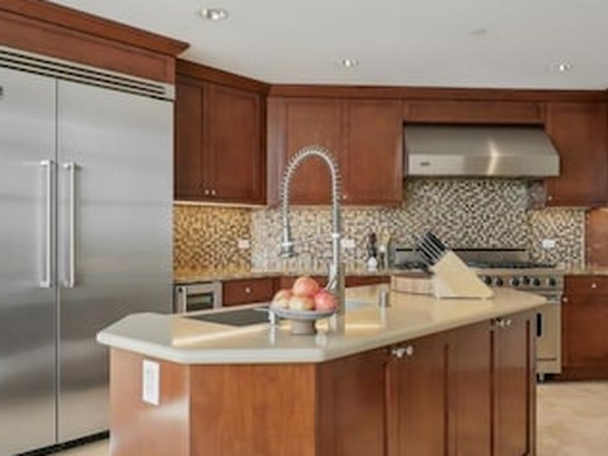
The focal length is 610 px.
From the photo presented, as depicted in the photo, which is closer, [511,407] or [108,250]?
[511,407]

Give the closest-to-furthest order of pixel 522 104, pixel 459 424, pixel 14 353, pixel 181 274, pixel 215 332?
pixel 215 332 → pixel 459 424 → pixel 14 353 → pixel 181 274 → pixel 522 104

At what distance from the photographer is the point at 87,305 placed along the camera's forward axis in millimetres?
3335

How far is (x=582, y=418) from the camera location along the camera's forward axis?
153 inches

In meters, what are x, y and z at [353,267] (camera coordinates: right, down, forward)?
(0.43, 0.34, 5.23)

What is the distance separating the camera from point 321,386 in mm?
1653

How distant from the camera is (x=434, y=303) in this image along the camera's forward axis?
2567 mm

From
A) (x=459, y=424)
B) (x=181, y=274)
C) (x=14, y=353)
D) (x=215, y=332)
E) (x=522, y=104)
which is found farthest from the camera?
(x=522, y=104)

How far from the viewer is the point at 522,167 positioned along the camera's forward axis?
16.0 ft

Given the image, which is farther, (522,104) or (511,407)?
(522,104)

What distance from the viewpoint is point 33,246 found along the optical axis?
3122mm

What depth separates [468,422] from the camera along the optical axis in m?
2.33

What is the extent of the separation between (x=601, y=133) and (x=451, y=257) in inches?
122

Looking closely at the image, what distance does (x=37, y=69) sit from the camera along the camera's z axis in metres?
3.17

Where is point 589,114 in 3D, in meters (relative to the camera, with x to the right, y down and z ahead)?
(2.43, -0.97, 5.11)

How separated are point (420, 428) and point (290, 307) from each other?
671 millimetres

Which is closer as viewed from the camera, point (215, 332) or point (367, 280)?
point (215, 332)

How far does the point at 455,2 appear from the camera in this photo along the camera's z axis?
10.3 ft

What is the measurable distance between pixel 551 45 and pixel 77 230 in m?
3.08

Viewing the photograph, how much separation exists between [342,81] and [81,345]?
280 centimetres

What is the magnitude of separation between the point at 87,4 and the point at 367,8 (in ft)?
4.83

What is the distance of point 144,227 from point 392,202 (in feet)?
7.16

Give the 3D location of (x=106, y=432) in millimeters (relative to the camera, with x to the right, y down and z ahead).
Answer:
(-1141, 1182, 3510)
